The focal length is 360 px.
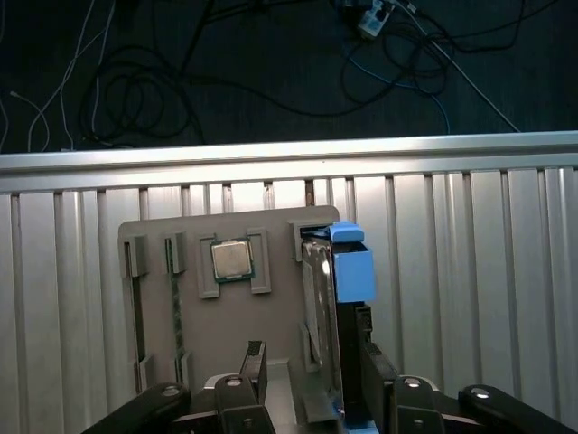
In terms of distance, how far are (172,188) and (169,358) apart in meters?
0.159

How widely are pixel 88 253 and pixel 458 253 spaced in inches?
14.12

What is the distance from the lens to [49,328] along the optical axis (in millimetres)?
330

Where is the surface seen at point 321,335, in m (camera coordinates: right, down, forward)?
(0.020, 0.071, 0.221)

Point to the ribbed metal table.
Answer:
(470, 270)

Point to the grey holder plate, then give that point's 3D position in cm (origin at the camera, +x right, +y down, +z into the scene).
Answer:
[195,325], at (-8.7, 9.7, 33.0)

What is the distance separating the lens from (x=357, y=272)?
7.37 inches

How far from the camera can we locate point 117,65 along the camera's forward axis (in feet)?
3.840

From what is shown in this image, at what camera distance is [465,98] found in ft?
4.009

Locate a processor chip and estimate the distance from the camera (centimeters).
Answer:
(231,259), 32.2 centimeters

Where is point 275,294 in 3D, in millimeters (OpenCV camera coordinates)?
(-12, 68, 335)

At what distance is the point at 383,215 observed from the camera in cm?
35.1

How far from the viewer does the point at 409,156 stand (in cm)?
35.5

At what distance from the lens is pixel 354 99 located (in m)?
1.197

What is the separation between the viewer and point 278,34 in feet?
3.892

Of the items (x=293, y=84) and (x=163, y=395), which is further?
(x=293, y=84)

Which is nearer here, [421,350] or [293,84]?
[421,350]

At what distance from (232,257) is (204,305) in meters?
0.054

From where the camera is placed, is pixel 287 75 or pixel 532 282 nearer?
pixel 532 282

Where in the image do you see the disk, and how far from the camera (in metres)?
(319, 270), 0.205 metres

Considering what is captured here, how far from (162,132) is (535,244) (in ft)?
3.574
